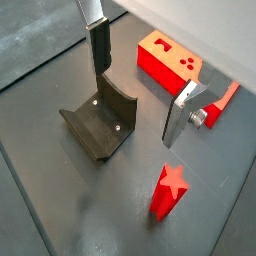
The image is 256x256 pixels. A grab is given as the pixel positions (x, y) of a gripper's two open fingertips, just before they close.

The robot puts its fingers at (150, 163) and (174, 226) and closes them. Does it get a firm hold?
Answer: Yes

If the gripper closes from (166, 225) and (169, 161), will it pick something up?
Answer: Yes

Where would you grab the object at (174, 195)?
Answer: [[151, 173], [185, 209]]

